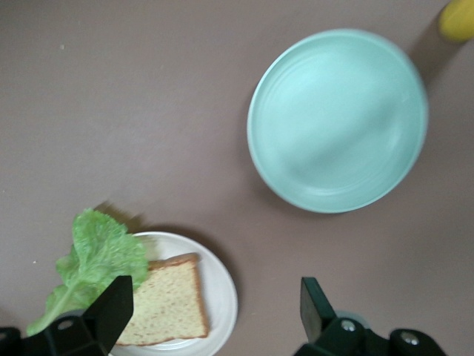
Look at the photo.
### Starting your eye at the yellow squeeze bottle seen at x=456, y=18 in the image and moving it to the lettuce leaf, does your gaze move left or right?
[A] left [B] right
A

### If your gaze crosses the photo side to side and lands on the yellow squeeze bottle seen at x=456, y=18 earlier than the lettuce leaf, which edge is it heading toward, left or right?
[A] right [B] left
B

